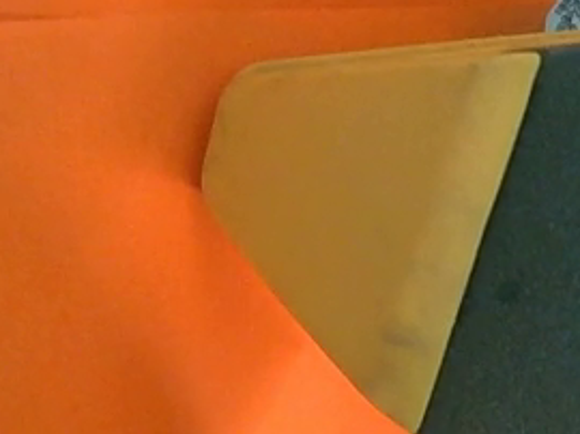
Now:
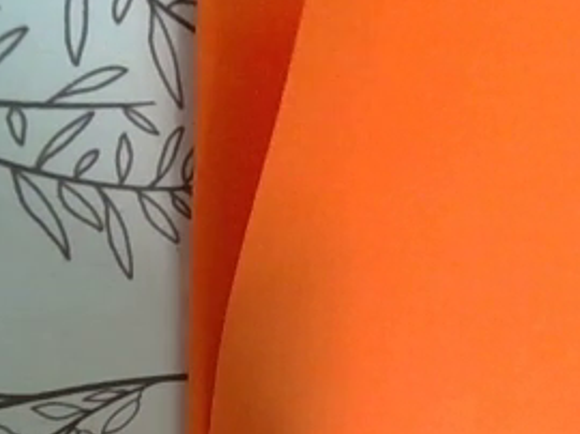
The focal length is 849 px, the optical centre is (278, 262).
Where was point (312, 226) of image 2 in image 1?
[14, 271]
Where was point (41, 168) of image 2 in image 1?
out of view
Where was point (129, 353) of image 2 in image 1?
out of view
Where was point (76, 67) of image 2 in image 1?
out of view
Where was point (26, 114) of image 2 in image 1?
out of view
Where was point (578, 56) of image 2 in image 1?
hidden
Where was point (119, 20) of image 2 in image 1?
out of view
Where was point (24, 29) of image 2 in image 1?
out of view
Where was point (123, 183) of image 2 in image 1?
out of view
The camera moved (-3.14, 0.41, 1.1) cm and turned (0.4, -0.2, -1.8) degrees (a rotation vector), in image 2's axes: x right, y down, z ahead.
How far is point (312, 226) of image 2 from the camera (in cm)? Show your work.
In image 1: (14, 271)
Lens distortion: small
Corrected for the turn = (14, 271) rotated by (-0.4, 0.2, 1.8) degrees = (17, 269)
Disparity in x = 17 - 312 = -295 px
Pixels from centre = 17 - 278 = -261 px
Depth = (focal length * move right - pixels from centre * move ahead) / disparity = (849 * (-3.14) - (-261) * 1.1) / (-295) = (-2665.86 - (-287.1)) / (-295) = -2378.76 / (-295) = 8.1 cm
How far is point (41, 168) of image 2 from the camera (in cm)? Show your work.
In image 1: out of view, so can't triangulate
Depth by eye ≈ 6.4 cm
